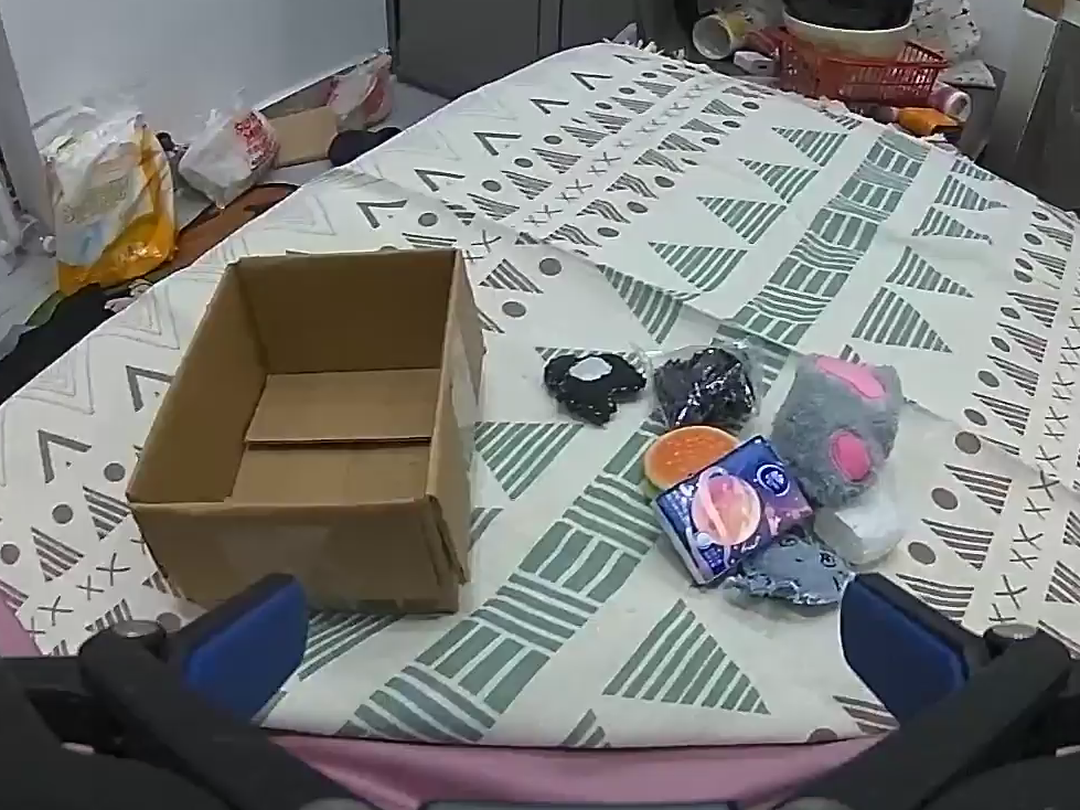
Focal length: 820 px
Query: Toward the plush toy located at x=834, y=433: does the patterned cloth located at x=626, y=199 go closer to the camera or farther from the camera?
Result: Closer.
Query: Please say whether the plush toy located at x=834, y=433 is too wide for gripper fingers that open to 0.12 m. True or false?
Result: False.
Query: Imagine someone sliding the patterned cloth located at x=626, y=199 over to the cardboard box located at x=312, y=428. Right or left, in the image?
Result: Left.
Query: Is the plush toy located at x=834, y=433 to the left or right of the patterned cloth located at x=626, y=199 in the image?
Result: Right.
Query: The patterned cloth located at x=626, y=199 won't move. To reach it, does the plush toy located at x=834, y=433 go up or down in the image?
Result: Up.
Query: In the image, should the cardboard box located at x=312, y=428 move up or down to reach the patterned cloth located at x=626, y=199?
Result: Up.
